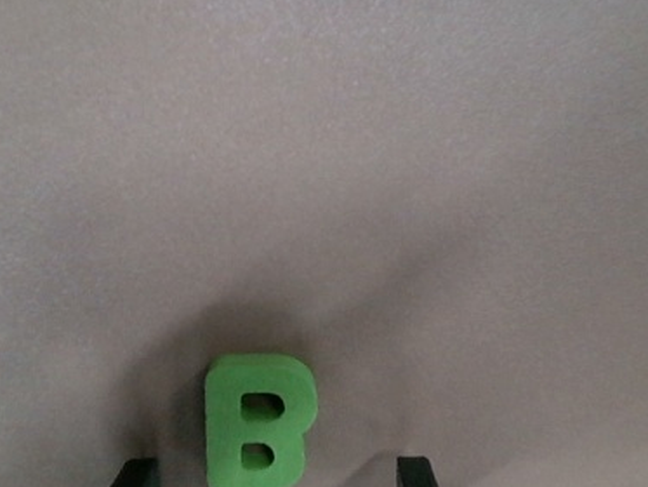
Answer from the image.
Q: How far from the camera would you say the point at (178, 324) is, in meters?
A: 0.151
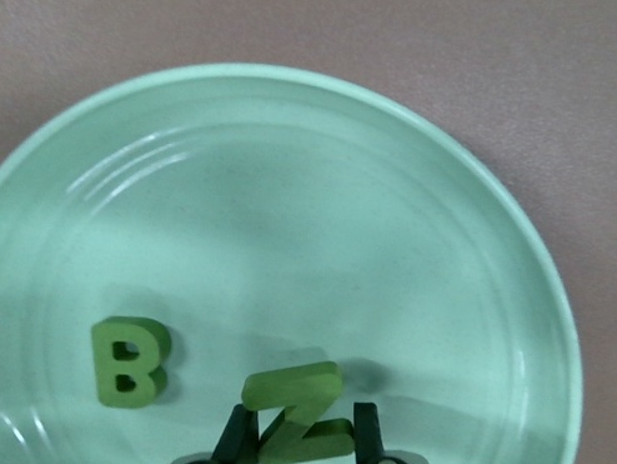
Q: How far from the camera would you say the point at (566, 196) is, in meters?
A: 0.146
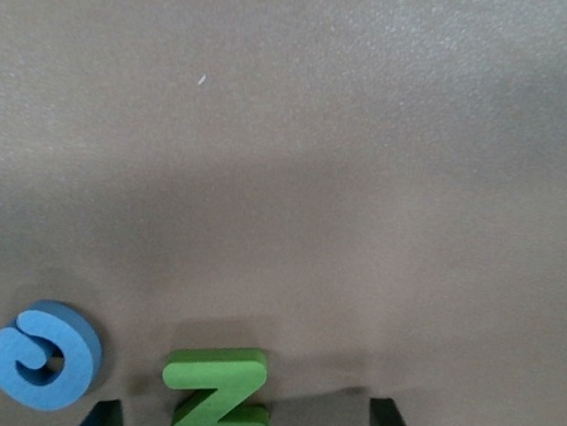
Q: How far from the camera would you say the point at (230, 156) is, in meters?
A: 0.142
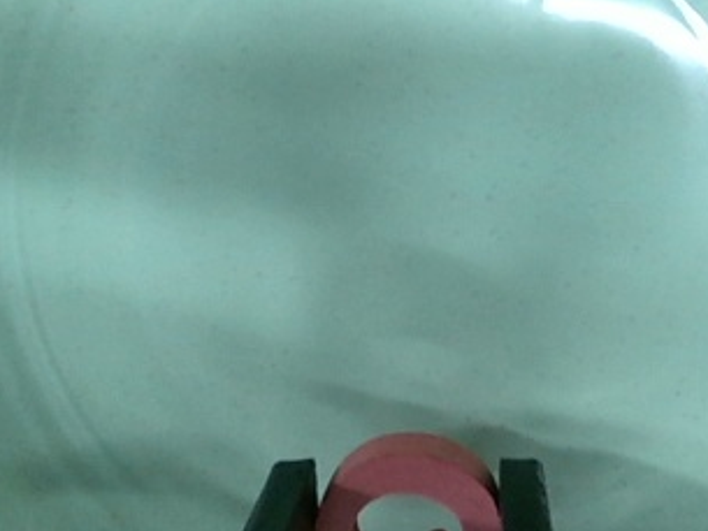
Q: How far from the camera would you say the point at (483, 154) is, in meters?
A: 0.155
